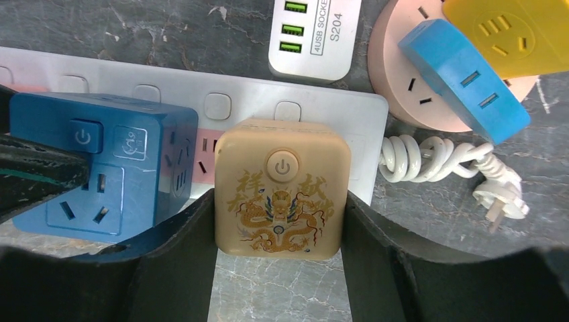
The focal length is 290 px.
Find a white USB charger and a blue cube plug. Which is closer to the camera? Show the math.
White USB charger: pixel (312, 37), depth ≈ 16.6 cm
Blue cube plug: pixel (100, 174), depth ≈ 11.8 cm
Comparison: 11.8 < 16.6
Answer: blue cube plug
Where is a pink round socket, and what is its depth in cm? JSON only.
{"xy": [396, 87], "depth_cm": 17.4}
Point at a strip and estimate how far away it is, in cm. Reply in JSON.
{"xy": [362, 127], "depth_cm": 17.6}
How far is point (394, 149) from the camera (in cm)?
18.5
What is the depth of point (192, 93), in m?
0.170
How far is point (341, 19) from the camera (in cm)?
16.4
